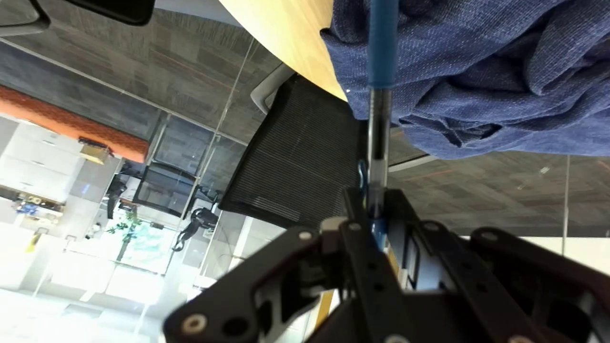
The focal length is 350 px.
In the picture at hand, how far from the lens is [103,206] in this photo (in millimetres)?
4752

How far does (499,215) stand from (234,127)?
9.213ft

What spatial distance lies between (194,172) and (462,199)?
290.6 cm

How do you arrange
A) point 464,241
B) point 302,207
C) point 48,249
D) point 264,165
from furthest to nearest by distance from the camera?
1. point 48,249
2. point 302,207
3. point 264,165
4. point 464,241

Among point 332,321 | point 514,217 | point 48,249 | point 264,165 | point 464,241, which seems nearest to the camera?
point 332,321

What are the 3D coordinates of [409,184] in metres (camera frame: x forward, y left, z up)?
(3.507, -1.015, -0.125)

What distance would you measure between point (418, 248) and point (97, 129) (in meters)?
3.444

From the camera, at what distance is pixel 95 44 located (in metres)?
2.317

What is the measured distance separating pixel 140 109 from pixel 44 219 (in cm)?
236.4

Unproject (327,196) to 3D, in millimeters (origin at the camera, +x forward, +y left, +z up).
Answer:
(1131, -62, -77)

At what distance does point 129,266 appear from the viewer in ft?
15.625

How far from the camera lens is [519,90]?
1.364 ft

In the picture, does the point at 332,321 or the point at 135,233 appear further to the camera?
the point at 135,233

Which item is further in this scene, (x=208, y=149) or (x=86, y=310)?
(x=86, y=310)

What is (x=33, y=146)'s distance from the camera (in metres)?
4.128

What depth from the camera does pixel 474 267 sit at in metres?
0.096

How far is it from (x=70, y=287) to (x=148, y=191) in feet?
6.877

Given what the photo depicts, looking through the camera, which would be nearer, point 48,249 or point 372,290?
point 372,290

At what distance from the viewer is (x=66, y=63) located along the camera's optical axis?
275.7cm

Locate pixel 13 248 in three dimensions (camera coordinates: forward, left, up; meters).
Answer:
(4.280, 3.601, -0.939)

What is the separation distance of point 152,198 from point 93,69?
1447 mm

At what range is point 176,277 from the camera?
16.310ft

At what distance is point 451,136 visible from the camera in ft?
1.818
